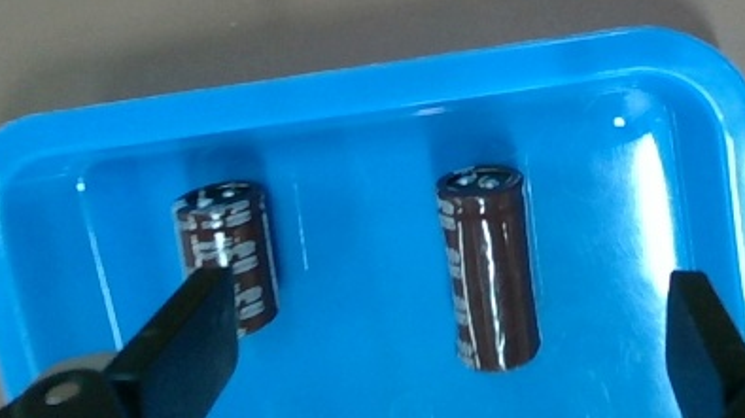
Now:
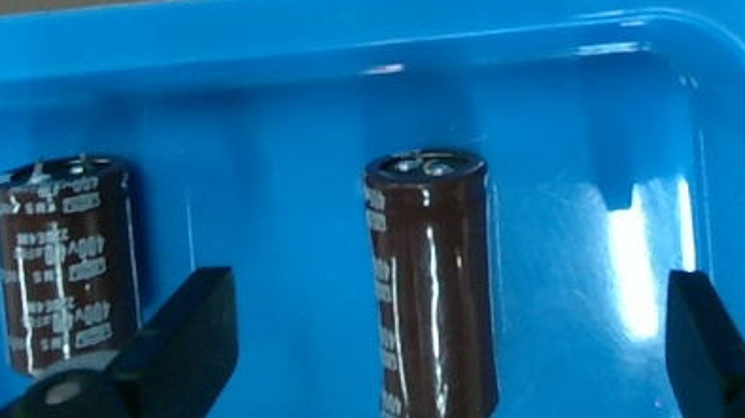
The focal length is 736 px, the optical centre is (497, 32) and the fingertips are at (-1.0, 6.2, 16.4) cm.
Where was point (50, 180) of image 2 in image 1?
[214, 204]
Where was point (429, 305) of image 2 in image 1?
[488, 280]
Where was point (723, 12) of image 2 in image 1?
[688, 69]
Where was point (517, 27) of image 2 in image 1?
[540, 86]
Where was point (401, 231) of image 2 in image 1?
[466, 229]
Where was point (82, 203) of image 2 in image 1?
[239, 219]
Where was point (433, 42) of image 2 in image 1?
[481, 97]
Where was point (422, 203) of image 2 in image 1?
[479, 210]
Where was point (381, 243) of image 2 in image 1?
[451, 237]
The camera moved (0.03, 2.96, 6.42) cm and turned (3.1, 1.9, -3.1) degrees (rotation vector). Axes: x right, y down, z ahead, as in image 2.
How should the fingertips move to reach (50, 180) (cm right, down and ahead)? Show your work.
Match in image 1: (214, 204)
Lens distortion: small
With the camera's turn undone = (214, 204) rotated by (-3.1, -1.9, 3.1) degrees = (171, 232)
Parallax in x = 171 - 50 = 121 px
Pixels from centre = 171 - 497 = -326 px
Depth = (focal length · move right - pixels from centre · move ahead) / parallax = (736 · 0.03 - (-326) · 6.42) / 121 = (22.08 - (-2092.92)) / 121 = 2115 / 121 = 17.5 cm
Right of the camera = (x - centre x) · depth / focal length = (50 - 497) · 17.5 / 736 = -10.6 cm
Down from the camera = (y - centre y) · depth / focal length = (180 - 32) · 17.5 / 736 = 3.5 cm
From the fingertips = (right, down, depth) - fingertips = (-10.6, 3.5, 17.5) - (-1.0, 6.2, 16.4) = (-9.6, -2.7, 1.1) cm
If I closed now, would that point be between the fingertips? no
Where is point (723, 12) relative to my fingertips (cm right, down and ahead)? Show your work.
Match in image 1: (688, 69)
Lens distortion: small
With the camera's turn undone = (688, 69) rotated by (-3.1, -1.9, 3.1) degrees = (660, 118)
Parallax in y = 118 - 12 = 106 px
Pixels from centre = 118 - 32 = 86 px
Depth = (focal length · move down - pixels from centre · move ahead) / parallax = (736 · 2.96 - 86 · 6.42) / 106 = (2178.56 - 552.12) / 106 = 1626.44 / 106 = 15.3 cm
Right of the camera = (x - centre x) · depth / focal length = (723 - 497) · 15.3 / 736 = 4.7 cm
Down from the camera = (y - centre y) · depth / focal length = (12 - 32) · 15.3 / 736 = -0.4 cm
From the fingertips = (right, down, depth) - fingertips = (4.7, -0.4, 15.3) - (-1.0, 6.2, 16.4) = (5.7, -6.6, -1.1) cm
If I closed now, would that point be between the fingertips? no
